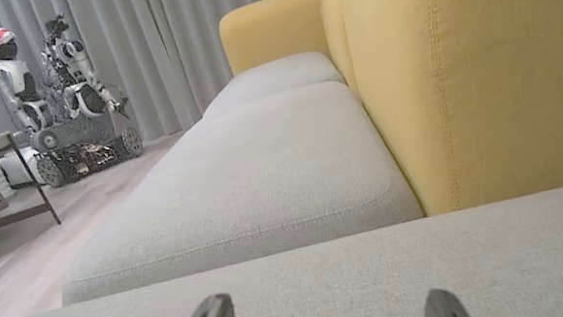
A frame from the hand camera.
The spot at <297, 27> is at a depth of 289 cm.
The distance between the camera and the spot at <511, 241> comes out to 37 cm.
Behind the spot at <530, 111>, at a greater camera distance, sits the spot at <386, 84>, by 28 cm.
